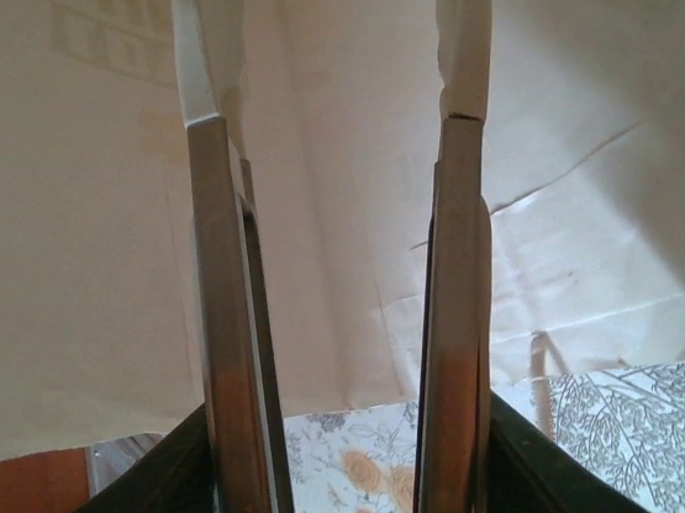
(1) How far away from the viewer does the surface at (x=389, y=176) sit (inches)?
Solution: 9.4 inches
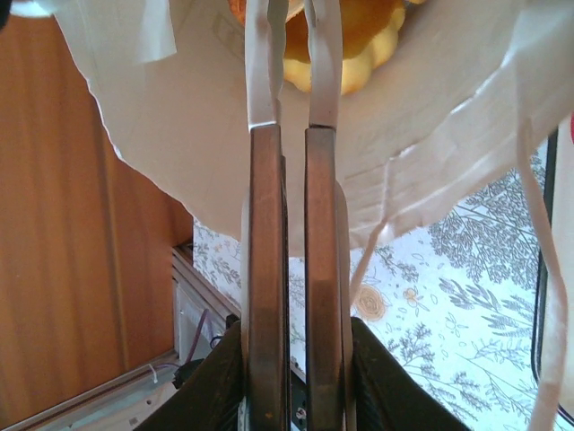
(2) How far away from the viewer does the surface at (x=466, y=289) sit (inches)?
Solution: 10.9 inches
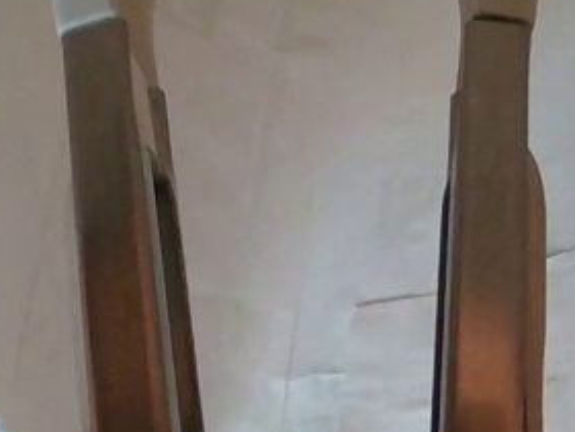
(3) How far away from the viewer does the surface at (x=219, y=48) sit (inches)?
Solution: 10.6 inches
